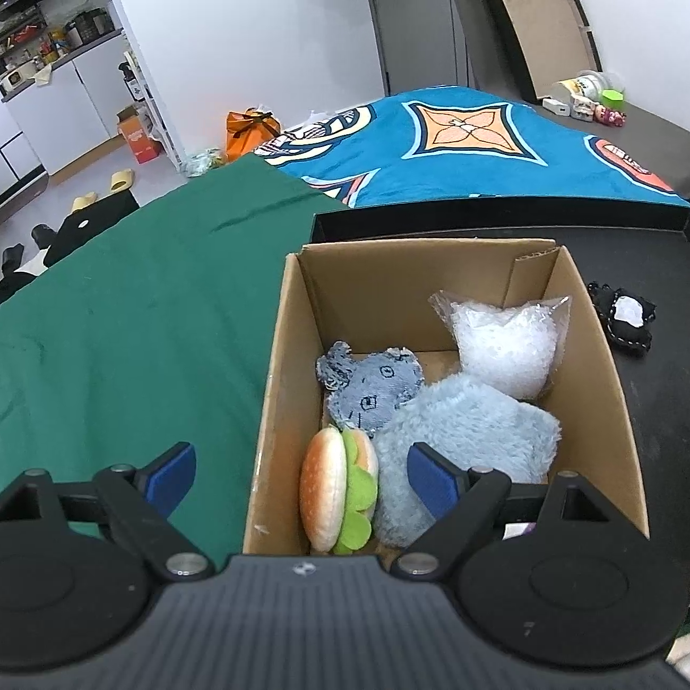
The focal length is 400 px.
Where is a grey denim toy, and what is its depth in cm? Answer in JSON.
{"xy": [371, 385], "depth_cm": 22.3}
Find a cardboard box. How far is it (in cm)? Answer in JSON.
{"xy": [286, 340], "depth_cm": 17.6}
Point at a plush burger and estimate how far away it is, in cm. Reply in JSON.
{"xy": [334, 497], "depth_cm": 14.8}
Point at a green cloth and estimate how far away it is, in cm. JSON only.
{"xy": [95, 329], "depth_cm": 38.3}
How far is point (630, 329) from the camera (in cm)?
21.1
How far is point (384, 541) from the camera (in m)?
0.17
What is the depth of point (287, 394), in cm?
17.0
